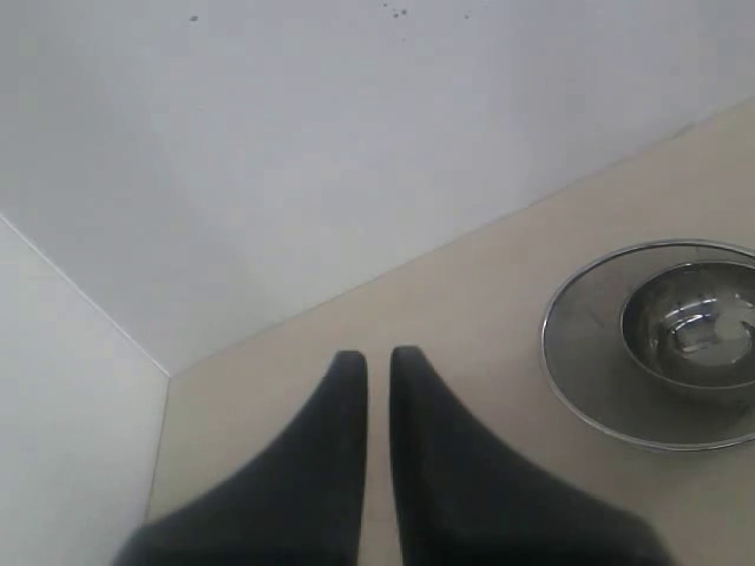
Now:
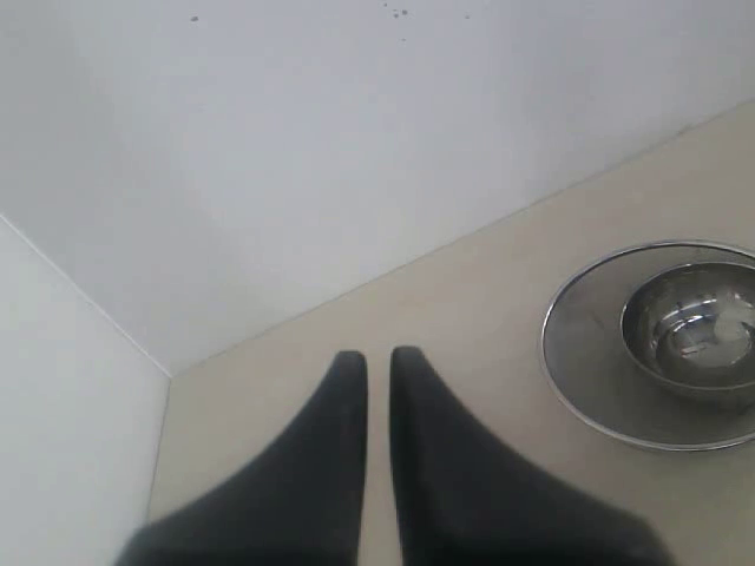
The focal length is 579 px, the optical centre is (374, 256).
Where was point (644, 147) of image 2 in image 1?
[644, 147]
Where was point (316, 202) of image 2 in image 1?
[316, 201]
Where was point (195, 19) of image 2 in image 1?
[194, 19]
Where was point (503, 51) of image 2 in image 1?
[502, 50]
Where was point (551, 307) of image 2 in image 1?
[550, 306]
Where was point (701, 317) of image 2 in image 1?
[701, 317]
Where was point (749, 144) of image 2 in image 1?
[749, 143]
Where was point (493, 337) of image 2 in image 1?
[493, 337]
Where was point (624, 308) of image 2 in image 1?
[624, 307]
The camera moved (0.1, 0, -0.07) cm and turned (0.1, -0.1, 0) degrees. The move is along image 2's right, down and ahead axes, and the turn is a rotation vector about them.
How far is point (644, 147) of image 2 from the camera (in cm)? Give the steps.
Same point in image 1: (644, 147)
Lens distortion: small
Without the rotation = (644, 147) rotated by (-0.1, 0.1, 0) degrees = (645, 148)
Parallax in x = 645 - 644 = 1 px, too small to triangulate
Depth by eye ≈ 74.7 cm
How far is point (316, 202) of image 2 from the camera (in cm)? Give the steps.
Same point in image 1: (316, 201)
Lens distortion: small
Without the rotation = (316, 201) rotated by (-0.1, 0.1, 0) degrees = (317, 202)
Parallax in x = 317 - 316 = 1 px, too small to triangulate
Depth by eye ≈ 71.9 cm
